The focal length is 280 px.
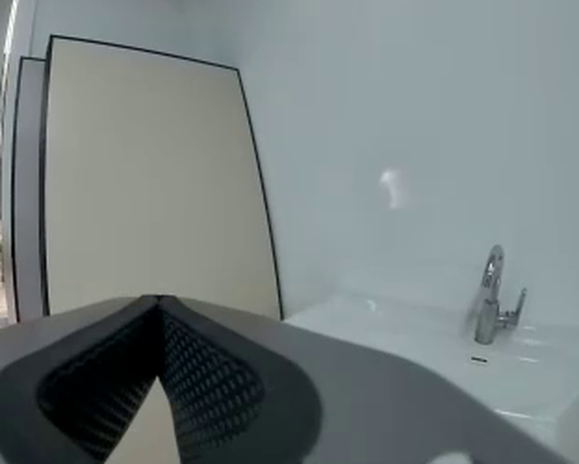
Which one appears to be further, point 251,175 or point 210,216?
point 251,175

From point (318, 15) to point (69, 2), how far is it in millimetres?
1283

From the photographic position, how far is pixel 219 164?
110.4 cm

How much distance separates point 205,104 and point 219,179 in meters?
0.333

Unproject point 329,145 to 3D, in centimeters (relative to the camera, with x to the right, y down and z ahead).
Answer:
(15.9, -31.1, 106.3)

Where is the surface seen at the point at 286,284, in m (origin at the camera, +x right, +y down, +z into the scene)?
(-0.008, 0.226, 1.279)

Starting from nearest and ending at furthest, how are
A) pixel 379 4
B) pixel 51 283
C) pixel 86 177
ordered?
1. pixel 51 283
2. pixel 86 177
3. pixel 379 4

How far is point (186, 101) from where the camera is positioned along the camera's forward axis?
998 mm

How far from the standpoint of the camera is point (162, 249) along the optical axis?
894 millimetres

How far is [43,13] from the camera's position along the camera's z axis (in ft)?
2.368

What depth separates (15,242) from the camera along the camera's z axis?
760 mm

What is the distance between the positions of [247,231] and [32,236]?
902 mm

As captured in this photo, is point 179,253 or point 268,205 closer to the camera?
point 179,253

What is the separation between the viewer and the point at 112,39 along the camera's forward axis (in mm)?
1031

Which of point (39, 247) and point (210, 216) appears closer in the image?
point (39, 247)

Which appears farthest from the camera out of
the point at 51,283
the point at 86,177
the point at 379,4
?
the point at 379,4

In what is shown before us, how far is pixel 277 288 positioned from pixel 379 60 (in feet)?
3.183

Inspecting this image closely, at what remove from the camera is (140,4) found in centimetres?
111.4

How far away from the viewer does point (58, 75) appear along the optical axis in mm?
603

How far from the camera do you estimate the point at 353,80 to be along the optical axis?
952 millimetres

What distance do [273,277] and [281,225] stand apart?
0.227 metres

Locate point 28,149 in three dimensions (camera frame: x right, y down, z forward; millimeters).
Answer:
(-1022, -293, 753)

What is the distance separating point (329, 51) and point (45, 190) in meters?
1.122
